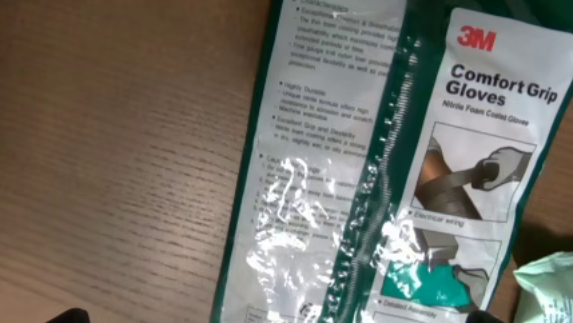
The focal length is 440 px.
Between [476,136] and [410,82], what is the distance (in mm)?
38

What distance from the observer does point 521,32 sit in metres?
0.18

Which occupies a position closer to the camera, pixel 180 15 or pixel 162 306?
pixel 180 15

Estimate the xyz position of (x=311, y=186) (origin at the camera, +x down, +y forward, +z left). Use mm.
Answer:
(11, 197, -11)

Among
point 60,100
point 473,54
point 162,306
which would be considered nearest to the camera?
point 473,54

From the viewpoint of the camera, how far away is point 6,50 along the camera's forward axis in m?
0.20

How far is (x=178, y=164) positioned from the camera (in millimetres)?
210

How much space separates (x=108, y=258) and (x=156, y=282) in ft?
0.09

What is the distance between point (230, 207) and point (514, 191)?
132mm

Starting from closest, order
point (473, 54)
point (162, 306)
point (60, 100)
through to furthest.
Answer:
point (473, 54) → point (60, 100) → point (162, 306)

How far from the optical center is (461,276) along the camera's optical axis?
0.20 meters

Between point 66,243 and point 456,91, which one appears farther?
point 66,243

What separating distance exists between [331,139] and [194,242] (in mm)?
89

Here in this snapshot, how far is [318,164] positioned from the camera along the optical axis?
0.638 ft

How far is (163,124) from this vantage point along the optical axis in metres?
0.21

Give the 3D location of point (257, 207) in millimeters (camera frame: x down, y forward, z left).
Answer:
(22, 202, 14)

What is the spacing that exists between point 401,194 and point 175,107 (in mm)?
111

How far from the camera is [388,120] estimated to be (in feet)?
0.62

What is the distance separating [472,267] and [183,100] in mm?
156

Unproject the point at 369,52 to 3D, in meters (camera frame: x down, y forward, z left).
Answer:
(-0.045, 0.185, -0.034)

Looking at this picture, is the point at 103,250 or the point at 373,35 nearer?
the point at 373,35

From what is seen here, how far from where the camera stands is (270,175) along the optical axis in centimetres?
19.8

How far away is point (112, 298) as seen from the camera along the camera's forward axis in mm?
228
